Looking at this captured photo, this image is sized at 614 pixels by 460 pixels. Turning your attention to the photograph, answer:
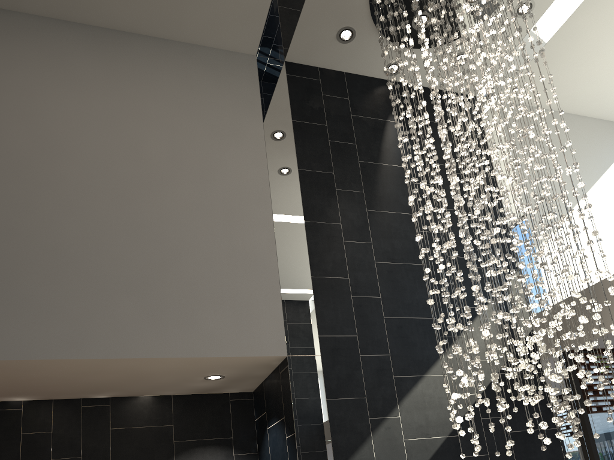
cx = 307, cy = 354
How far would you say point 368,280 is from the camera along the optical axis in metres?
4.78

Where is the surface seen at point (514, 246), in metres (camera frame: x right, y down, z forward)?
(1.32, -0.69, 3.30)

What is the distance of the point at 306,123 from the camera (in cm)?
510

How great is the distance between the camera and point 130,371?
421 cm

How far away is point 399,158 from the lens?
5.35 meters

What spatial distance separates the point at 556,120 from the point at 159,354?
3.33 m

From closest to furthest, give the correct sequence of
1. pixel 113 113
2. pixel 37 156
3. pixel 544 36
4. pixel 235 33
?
pixel 37 156, pixel 113 113, pixel 235 33, pixel 544 36

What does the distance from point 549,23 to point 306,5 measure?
97.8 inches

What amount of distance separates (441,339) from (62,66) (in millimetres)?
4110

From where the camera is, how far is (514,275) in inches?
141

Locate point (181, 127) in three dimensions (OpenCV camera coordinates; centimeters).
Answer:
(-112, -204, 463)

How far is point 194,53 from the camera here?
4.92 meters

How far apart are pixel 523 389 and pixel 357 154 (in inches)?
124

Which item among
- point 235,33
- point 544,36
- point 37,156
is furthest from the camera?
point 544,36

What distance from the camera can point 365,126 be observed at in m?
5.34

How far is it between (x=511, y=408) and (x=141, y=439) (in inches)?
139

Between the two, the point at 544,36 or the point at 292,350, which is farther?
the point at 544,36

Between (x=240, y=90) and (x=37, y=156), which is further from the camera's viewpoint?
(x=240, y=90)

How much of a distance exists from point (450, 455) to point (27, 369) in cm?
348

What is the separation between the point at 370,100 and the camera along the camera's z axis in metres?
5.47

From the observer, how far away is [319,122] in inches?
203

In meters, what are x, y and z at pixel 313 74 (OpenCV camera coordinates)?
(0.07, -2.88, 5.32)
